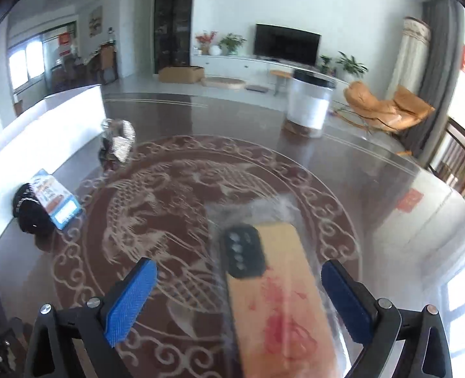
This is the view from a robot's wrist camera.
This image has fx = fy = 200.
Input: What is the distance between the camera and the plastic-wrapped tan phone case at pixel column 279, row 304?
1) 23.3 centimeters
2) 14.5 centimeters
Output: 2
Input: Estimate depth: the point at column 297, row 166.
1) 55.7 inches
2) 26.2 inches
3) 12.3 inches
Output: 3
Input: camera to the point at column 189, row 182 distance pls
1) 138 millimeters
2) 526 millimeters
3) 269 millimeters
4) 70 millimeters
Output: 3
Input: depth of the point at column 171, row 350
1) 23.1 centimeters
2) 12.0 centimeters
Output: 2
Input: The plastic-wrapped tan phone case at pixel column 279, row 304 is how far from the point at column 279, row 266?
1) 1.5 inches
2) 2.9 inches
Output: 1
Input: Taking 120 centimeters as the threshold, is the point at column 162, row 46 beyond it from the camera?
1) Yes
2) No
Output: 1
